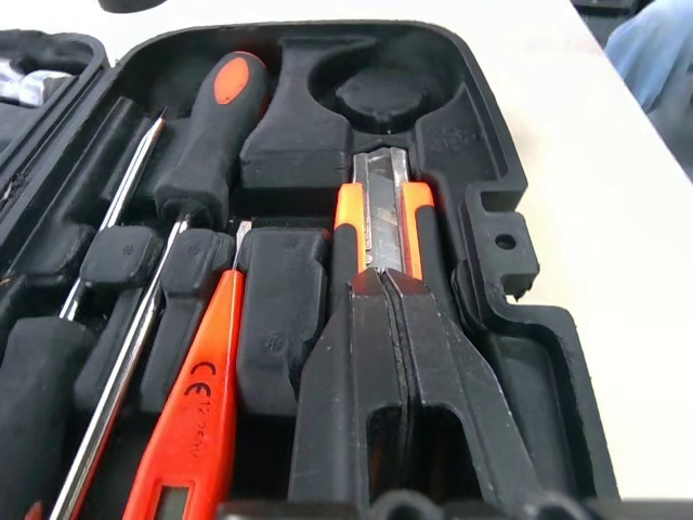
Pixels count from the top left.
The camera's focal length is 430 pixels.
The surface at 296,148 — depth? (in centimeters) 13.7 cm
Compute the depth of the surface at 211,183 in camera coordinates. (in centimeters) 12.9 cm
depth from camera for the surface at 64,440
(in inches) 3.7 in
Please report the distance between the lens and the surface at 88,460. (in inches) 3.5 in
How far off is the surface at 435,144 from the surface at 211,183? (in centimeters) 7.0 cm
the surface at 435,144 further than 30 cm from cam No
